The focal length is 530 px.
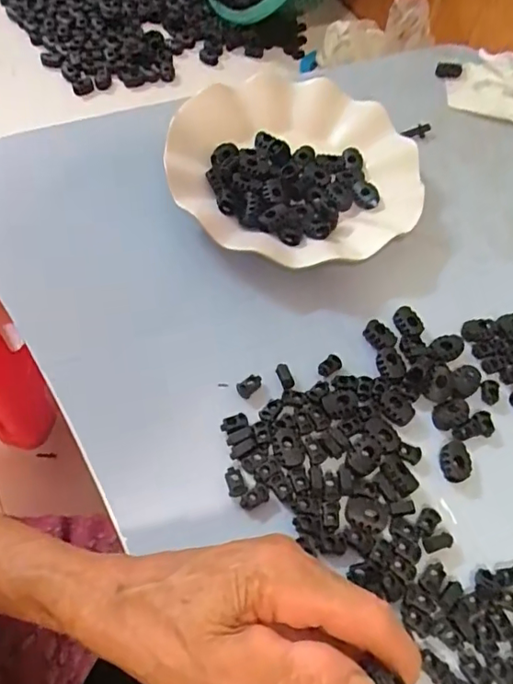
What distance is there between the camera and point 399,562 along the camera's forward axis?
27.1 cm

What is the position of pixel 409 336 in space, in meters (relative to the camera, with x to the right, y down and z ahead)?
(0.097, -0.004, 0.337)

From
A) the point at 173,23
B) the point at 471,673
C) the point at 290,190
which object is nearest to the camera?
the point at 471,673

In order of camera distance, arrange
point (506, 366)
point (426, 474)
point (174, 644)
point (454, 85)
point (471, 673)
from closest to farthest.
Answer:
1. point (174, 644)
2. point (471, 673)
3. point (426, 474)
4. point (506, 366)
5. point (454, 85)

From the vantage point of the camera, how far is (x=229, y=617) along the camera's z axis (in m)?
0.202

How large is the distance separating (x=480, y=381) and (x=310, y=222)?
5.94 inches

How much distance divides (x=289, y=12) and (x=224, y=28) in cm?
8.1

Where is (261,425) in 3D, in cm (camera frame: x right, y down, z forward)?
(0.3, 4.7, 30.2)

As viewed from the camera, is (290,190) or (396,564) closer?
(396,564)

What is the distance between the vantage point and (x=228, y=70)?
1.930ft

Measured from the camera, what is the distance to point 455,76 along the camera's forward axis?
47.0 cm

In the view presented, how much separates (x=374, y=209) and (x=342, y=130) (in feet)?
0.262

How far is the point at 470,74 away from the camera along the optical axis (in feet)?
1.555

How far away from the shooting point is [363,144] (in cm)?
41.1

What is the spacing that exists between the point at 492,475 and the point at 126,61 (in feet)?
1.836

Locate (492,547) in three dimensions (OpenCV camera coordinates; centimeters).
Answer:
(12.5, 10.9, 28.3)

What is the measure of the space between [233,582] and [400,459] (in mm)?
130

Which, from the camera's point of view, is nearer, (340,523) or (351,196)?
(340,523)

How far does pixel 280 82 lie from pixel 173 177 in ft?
0.428

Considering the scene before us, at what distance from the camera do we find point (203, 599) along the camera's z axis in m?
0.203

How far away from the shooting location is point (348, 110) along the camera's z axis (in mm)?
414

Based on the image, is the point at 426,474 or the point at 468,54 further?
the point at 468,54

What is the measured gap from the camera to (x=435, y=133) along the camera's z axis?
0.436 meters
